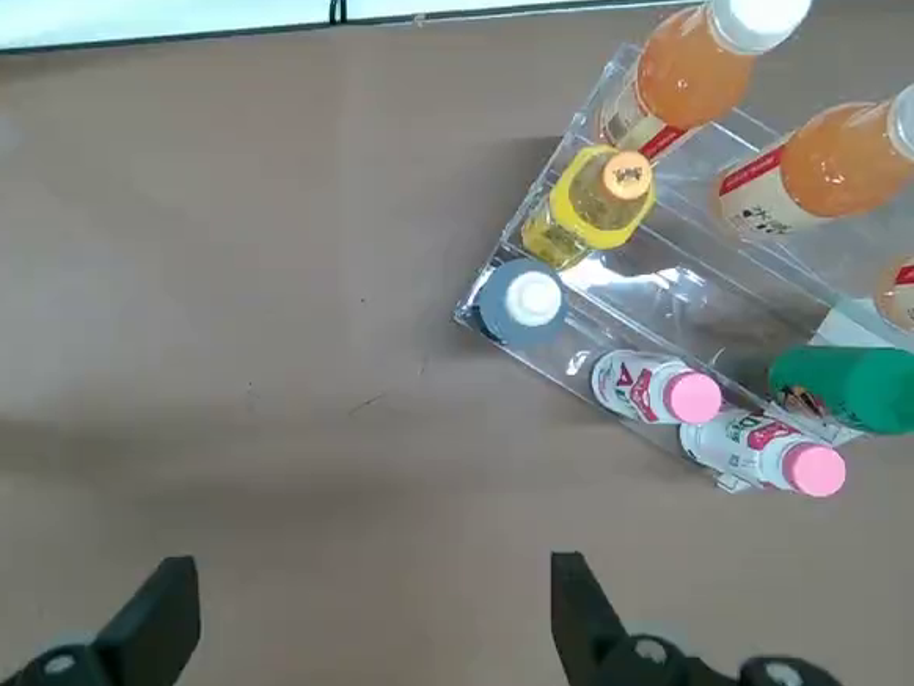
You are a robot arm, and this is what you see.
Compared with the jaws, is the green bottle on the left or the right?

right

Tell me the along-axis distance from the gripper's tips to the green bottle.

about 28.7 cm

